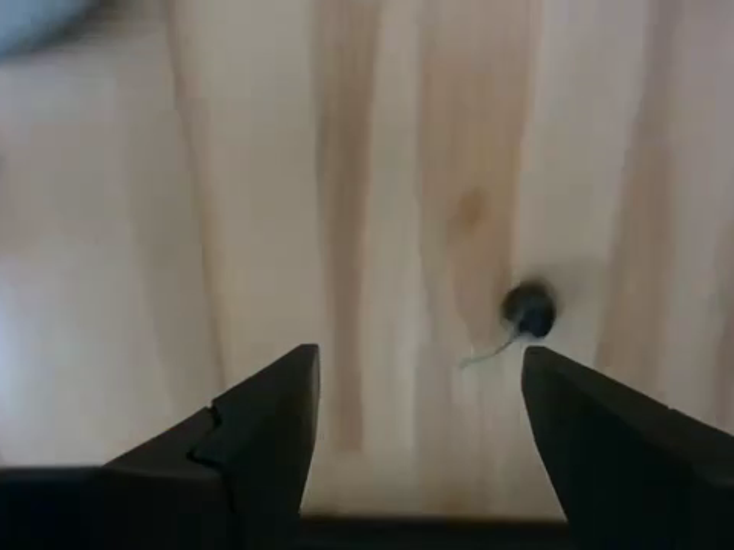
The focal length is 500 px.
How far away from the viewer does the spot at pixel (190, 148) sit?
It's 0.247 m away.
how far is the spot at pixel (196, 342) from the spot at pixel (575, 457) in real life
They're about 0.240 m apart.
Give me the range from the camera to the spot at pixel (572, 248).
It's about 0.255 m away.
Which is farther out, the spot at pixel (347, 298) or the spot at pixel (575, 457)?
The spot at pixel (347, 298) is farther.
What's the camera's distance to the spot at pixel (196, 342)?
Somewhere near 0.282 m.
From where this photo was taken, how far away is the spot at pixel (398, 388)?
Approximately 0.287 m.
